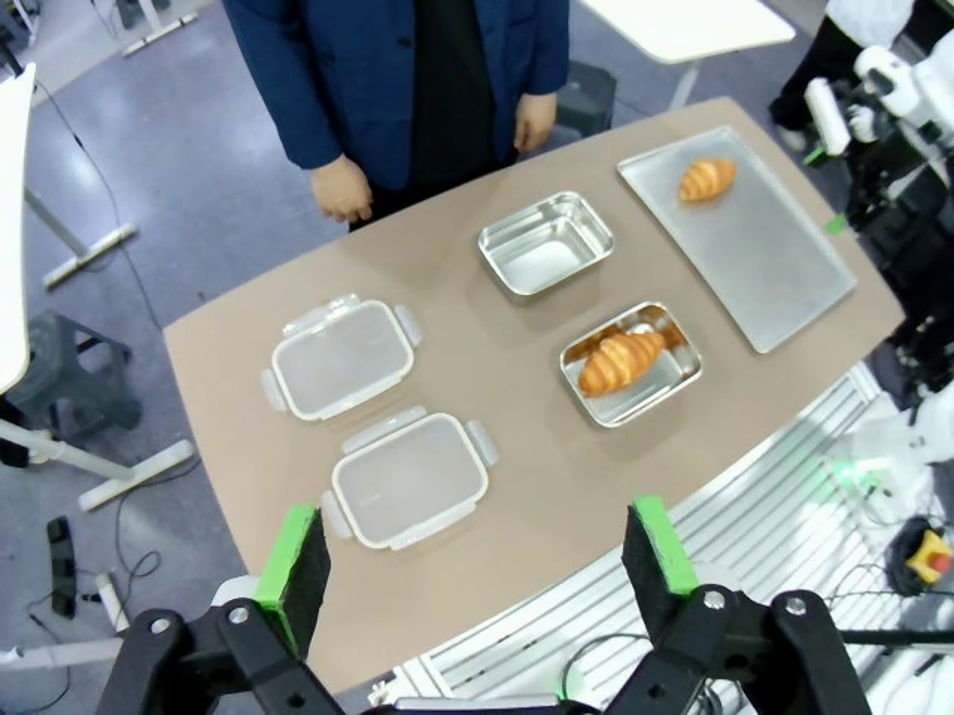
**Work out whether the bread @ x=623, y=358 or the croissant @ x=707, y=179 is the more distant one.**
The more distant is the croissant.

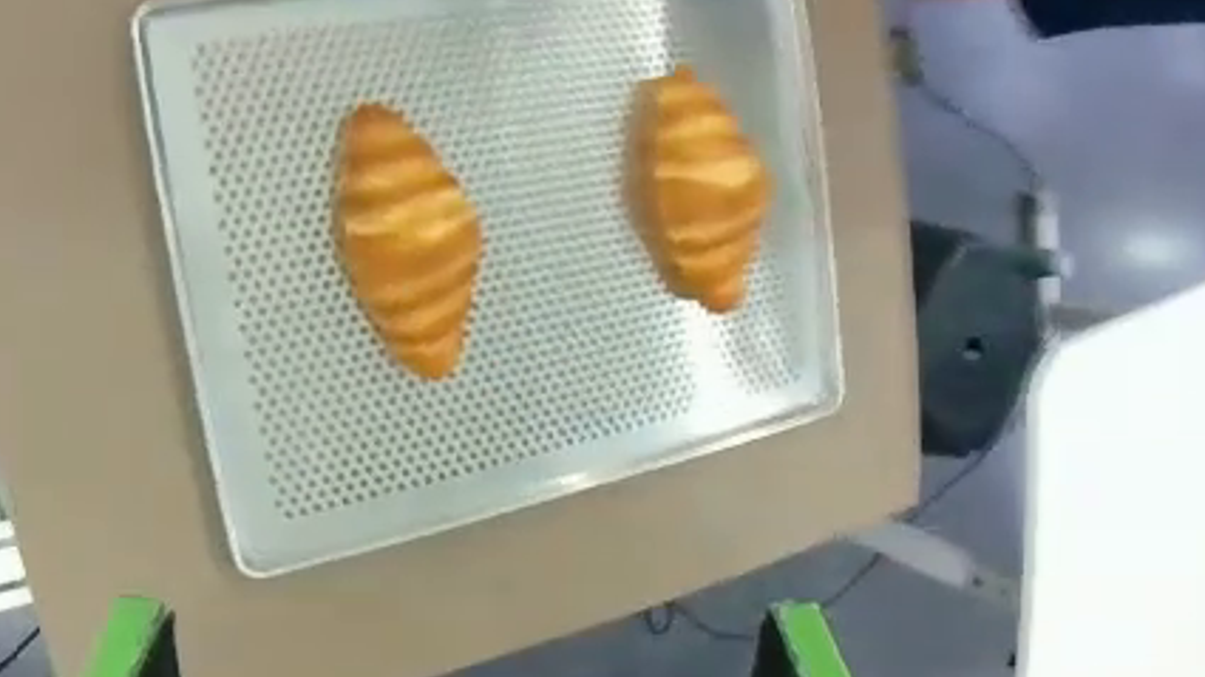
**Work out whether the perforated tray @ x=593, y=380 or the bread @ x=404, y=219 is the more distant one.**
The more distant is the perforated tray.

